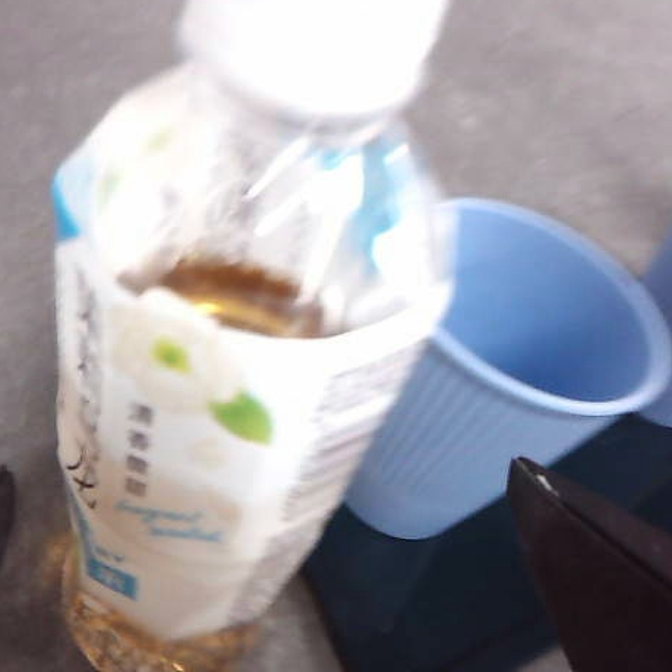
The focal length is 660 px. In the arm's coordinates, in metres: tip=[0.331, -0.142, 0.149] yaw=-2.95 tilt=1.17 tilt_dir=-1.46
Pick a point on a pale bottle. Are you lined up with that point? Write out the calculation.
Pale bottle: at (226, 454)
Where the gripper would land if it went straight down: (269, 481)
Offset right in the image: about -0.009 m
Offset up in the image: about -0.006 m (measured parallel to the ground, though from here the point appears above the landing spot)
Image right, in the arm's axes = (cos(yaw), sin(yaw)) = (cos(-2.95), sin(-2.95)) = (-0.982, -0.190)
Image up, in the arm's axes = (-sin(yaw), cos(yaw)) = (0.190, -0.982)
Move = offset right * image right + offset up * image up = -0.009 * (-0.982, -0.190) + (-0.006) * (0.190, -0.982) = (0.008, 0.008) m
New position = tip + move = (0.331, -0.142) + (0.008, 0.008) = (0.339, -0.134) m
Distance to move = sqrt(0.008^2 + 0.008^2) = 0.011 m
Lined up (within 0.02 m)? 0.011 < 0.02, so yes
